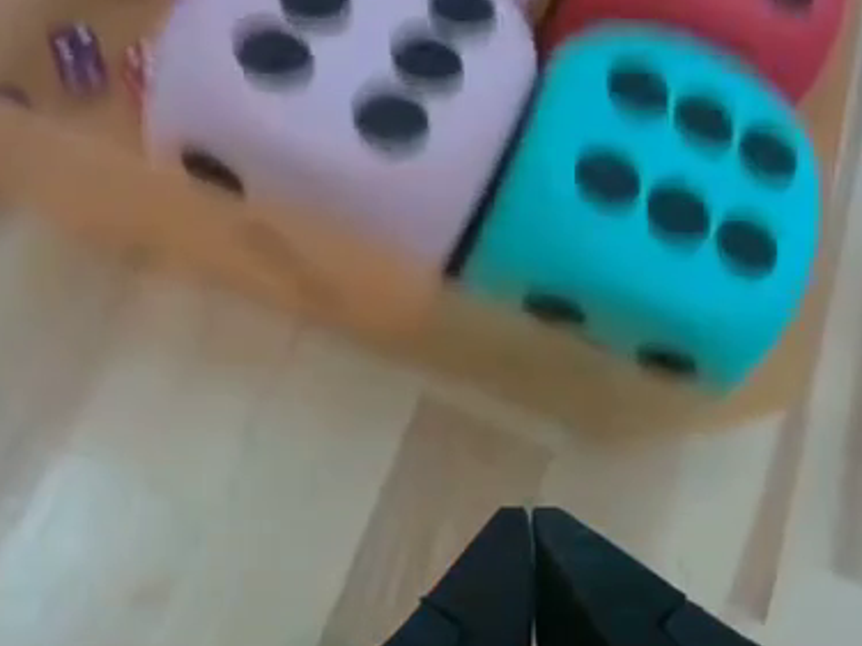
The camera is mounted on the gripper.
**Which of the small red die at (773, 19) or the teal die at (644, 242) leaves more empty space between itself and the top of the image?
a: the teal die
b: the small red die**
a

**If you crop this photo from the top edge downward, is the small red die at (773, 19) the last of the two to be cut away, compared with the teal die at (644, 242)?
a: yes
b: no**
b

